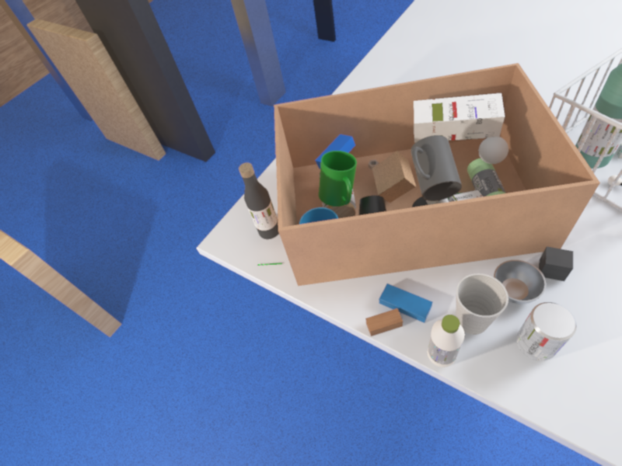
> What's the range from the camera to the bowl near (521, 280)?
35.3 inches.
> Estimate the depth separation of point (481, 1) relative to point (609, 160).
22.2 inches.
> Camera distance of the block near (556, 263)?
33.7 inches.
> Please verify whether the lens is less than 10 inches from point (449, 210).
No.
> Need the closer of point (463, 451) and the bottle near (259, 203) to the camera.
The bottle near (259, 203).
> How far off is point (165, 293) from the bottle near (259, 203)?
49.1 inches.
